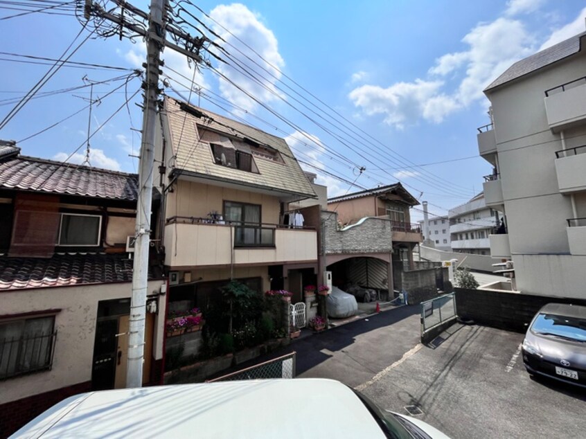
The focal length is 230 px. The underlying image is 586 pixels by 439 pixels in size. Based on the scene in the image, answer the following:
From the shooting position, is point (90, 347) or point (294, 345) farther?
point (294, 345)

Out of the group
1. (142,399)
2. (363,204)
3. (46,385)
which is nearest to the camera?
(142,399)

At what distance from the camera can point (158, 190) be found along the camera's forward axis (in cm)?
813

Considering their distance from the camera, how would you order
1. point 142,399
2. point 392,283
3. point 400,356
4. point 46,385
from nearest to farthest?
point 142,399 → point 46,385 → point 400,356 → point 392,283

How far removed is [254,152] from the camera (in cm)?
1011

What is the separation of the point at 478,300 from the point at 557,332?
4.60 meters

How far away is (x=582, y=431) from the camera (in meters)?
4.10

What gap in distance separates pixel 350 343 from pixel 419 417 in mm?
3878

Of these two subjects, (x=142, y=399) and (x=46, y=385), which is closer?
(x=142, y=399)

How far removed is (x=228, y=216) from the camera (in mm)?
8828

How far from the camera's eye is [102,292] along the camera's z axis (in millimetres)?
4969

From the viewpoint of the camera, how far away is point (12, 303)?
4.12 m

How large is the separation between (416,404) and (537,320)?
4680mm

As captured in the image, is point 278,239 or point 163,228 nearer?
point 163,228

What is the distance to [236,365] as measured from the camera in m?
6.86

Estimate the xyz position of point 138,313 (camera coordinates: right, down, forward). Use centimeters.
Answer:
(-255, 155, 381)

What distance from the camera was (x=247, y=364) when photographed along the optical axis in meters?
6.91

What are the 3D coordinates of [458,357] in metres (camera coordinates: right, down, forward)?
(5.07, 4.22, 7.05)

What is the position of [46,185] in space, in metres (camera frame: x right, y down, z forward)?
(-6.42, -0.87, 6.00)

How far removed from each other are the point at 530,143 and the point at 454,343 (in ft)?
31.0

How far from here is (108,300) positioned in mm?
5152

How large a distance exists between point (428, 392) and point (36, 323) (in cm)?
835

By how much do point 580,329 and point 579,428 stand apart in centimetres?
268
